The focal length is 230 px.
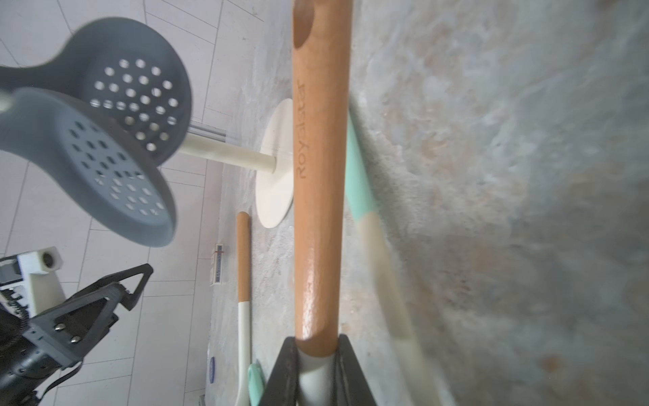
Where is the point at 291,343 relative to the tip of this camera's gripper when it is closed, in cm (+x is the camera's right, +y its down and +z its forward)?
(-0.8, -1.2, -2.1)

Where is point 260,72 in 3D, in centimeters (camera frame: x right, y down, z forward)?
(-10.0, -24.8, 42.4)

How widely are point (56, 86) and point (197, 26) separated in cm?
36.9

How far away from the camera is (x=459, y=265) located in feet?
0.306

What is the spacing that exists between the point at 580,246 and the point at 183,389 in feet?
2.759

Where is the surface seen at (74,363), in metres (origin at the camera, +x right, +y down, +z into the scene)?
(-0.298, 0.171, 0.281)

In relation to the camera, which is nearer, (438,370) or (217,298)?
(438,370)

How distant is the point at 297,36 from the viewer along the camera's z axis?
6.2 cm

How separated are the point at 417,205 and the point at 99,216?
0.229 m

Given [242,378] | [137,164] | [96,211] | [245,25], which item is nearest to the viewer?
[137,164]

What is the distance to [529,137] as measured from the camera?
78 mm

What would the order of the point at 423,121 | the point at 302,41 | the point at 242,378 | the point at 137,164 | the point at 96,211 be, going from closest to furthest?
the point at 302,41
the point at 423,121
the point at 137,164
the point at 96,211
the point at 242,378

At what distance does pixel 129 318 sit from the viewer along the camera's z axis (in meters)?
0.602

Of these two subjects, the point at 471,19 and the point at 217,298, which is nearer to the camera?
the point at 471,19

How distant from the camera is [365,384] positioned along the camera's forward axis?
6.2 cm

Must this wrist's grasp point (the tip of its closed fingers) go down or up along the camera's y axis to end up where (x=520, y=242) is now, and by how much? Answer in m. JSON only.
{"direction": "up", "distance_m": 0.042}

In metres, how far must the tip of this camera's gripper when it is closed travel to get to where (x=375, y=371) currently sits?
0.054

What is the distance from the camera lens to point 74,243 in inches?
22.56

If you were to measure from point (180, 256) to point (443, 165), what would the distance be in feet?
2.455

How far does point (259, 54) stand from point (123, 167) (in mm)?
392

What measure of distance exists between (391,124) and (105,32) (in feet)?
0.673

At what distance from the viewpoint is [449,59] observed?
0.106m

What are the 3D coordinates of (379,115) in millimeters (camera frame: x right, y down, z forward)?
(40, -58, 141)

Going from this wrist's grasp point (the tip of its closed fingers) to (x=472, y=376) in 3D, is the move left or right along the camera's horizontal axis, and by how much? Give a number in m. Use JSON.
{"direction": "right", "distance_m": 0.059}

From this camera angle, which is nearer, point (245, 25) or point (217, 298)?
point (245, 25)

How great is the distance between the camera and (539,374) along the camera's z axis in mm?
70

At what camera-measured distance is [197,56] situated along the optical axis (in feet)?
1.621
